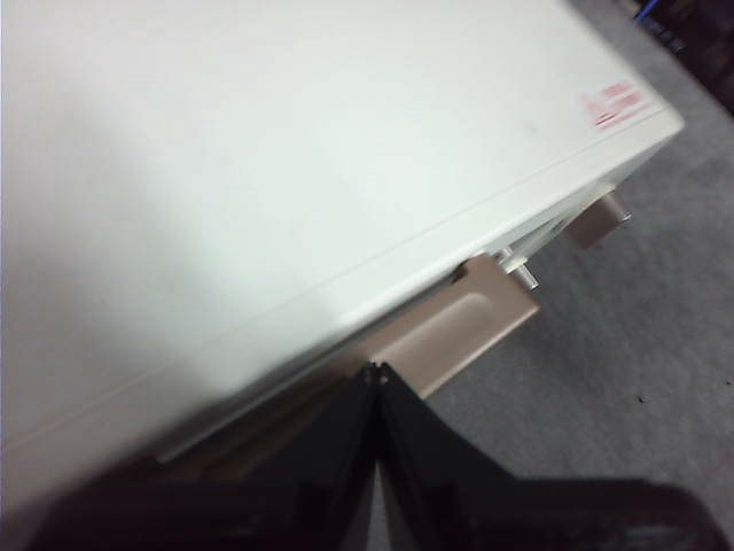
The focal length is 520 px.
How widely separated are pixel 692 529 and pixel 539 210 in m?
0.145

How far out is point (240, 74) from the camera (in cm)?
16.5

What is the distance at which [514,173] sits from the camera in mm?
186

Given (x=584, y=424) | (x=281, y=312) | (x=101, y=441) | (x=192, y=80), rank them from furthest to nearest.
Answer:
1. (x=584, y=424)
2. (x=192, y=80)
3. (x=281, y=312)
4. (x=101, y=441)

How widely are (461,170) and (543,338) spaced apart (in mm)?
281

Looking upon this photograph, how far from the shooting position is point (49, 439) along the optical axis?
10.1 cm

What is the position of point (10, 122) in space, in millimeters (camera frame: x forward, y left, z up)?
(130, 91, 38)

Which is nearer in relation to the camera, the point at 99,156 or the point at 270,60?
the point at 99,156

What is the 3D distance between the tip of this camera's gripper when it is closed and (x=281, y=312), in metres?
0.033

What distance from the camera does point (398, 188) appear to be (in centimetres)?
16.4

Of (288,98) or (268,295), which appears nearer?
(268,295)

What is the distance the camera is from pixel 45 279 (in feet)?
0.376

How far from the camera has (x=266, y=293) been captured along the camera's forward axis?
132mm

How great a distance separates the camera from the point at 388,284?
0.146 metres

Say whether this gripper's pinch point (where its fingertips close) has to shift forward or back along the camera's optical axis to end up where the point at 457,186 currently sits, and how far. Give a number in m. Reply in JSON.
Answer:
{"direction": "forward", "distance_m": 0.051}

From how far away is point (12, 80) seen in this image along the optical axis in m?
0.135

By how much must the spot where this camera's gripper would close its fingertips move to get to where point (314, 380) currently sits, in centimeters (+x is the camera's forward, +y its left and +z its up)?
(1.5, 1.7, 0.2)

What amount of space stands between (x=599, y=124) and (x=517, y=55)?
45 mm

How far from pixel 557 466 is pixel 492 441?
0.053m

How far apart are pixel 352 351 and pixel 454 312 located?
3.7 centimetres

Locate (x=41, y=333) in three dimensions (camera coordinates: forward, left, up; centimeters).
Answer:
(10.9, 7.0, -1.2)

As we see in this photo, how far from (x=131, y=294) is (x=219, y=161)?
4.6 centimetres

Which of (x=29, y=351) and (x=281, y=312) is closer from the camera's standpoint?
(x=29, y=351)

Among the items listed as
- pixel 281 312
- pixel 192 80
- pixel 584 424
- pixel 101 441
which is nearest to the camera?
pixel 101 441

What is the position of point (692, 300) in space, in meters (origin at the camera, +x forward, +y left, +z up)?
(0.511, -0.309, -0.023)

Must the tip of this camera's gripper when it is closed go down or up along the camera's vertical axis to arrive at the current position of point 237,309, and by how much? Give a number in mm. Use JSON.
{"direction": "up", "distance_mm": 22}

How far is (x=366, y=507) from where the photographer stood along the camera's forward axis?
0.109 metres
